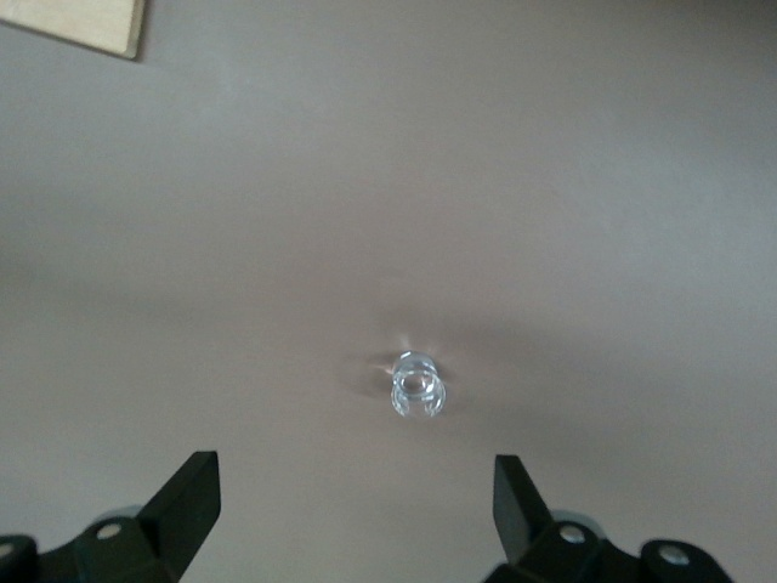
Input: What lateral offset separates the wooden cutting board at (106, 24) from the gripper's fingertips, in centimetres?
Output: left: 22.8
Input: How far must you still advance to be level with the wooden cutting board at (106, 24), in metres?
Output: 0.264
